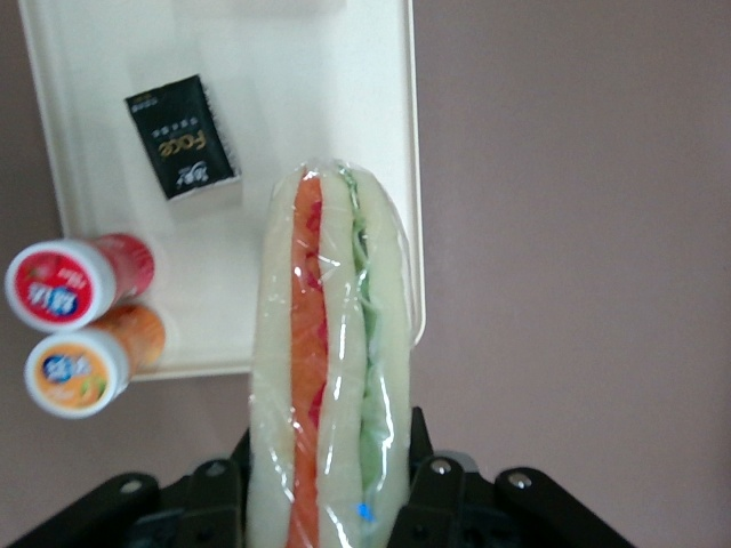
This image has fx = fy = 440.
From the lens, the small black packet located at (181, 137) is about 29.7 centimetres away.
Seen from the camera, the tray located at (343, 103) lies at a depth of 32.7 centimetres.
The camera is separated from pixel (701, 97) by 34.4 centimetres.
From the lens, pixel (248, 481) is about 11.8 centimetres away.
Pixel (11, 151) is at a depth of 32.0 centimetres.
